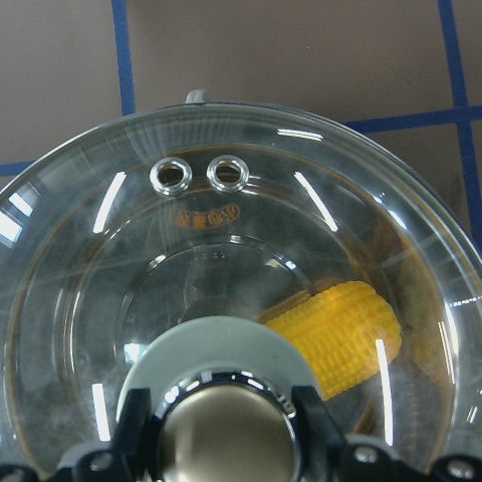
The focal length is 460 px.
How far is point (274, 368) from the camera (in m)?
0.158
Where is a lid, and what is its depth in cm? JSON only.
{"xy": [170, 216], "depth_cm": 25.9}
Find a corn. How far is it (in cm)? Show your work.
Location: (333, 328)
Endpoints: (316, 294), (363, 381)
Span in pixels = √((363 − 316)² + (381 − 294)²) = 99 px
Physical span ≈ 4.9 cm
Depth = focal length × physical span ÷ span in pixels = 460 × 4.9 ÷ 99 = 22.8 cm
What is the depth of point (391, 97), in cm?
33.5
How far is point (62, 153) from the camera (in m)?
0.219
